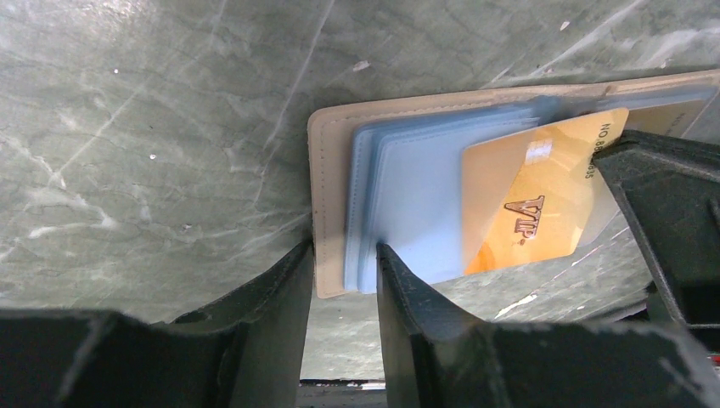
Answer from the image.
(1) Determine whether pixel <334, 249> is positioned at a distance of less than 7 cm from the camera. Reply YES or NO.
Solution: NO.
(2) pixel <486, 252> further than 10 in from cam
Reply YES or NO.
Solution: NO.
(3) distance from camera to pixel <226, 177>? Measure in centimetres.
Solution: 11.6 cm.
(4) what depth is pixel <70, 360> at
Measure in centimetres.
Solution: 3.1 cm.
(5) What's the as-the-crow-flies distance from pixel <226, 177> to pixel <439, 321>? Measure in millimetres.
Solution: 79 mm.
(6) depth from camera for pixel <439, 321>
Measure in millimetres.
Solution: 73 mm.
